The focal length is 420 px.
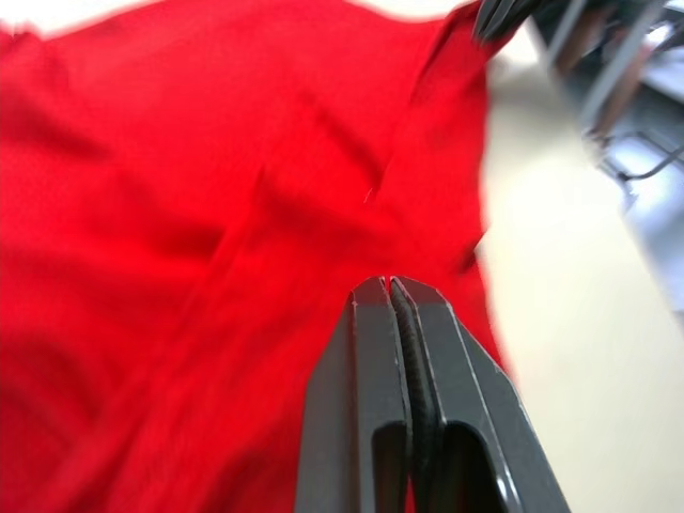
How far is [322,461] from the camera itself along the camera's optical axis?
0.175 feet

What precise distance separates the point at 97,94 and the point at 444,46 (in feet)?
0.667

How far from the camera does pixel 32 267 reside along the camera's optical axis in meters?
0.140

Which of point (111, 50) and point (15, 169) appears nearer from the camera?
point (15, 169)

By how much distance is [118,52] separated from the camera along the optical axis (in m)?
0.232

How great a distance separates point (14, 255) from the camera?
0.464ft

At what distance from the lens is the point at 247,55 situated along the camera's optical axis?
241mm

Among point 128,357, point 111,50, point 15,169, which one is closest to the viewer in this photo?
point 128,357

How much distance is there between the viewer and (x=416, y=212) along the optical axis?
0.547ft

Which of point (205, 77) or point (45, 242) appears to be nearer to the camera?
point (45, 242)

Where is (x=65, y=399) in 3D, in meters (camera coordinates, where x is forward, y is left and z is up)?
(0.114, 0.076, -0.040)

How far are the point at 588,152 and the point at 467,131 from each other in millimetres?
81

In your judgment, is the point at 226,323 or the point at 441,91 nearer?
the point at 226,323

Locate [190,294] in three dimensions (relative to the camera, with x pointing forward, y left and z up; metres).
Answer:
(0.131, 0.048, -0.012)

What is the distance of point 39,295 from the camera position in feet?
0.438

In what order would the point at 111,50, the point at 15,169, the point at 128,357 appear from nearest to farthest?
the point at 128,357 → the point at 15,169 → the point at 111,50

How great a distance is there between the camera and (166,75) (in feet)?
0.731

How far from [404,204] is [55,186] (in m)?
0.140

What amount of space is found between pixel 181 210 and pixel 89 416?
0.077 m

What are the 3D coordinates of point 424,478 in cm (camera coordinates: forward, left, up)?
(6.0, -1.2, -3.2)

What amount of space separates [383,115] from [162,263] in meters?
0.131

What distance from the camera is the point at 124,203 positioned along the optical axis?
16.3cm

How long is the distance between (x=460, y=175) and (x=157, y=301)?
137 millimetres
